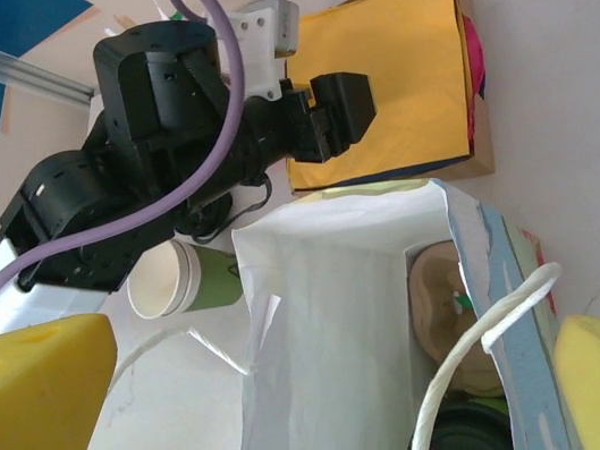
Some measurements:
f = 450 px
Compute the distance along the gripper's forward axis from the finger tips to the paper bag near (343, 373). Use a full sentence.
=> The gripper's remaining advance to be level with the paper bag near (343, 373) is 13.8 cm.
